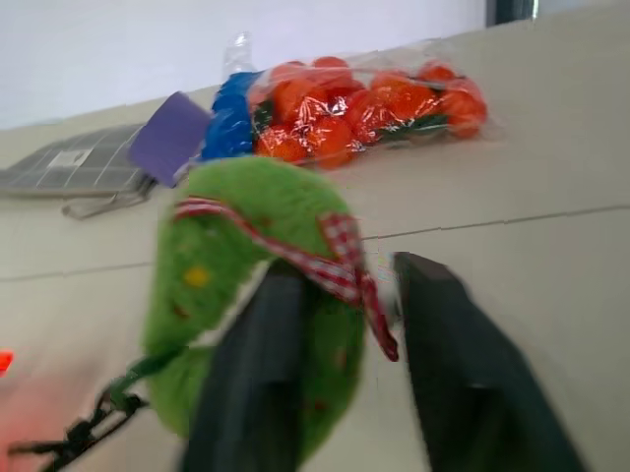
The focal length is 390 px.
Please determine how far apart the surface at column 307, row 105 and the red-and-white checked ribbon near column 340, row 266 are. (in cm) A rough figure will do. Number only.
25

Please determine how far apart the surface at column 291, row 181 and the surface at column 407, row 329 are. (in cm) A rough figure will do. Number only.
4

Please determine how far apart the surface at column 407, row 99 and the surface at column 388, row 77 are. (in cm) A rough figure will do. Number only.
4

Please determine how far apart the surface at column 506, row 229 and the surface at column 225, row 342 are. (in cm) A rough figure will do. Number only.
20

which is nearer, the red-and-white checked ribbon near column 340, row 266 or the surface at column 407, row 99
red-and-white checked ribbon near column 340, row 266

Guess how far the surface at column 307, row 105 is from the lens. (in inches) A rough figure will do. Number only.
12

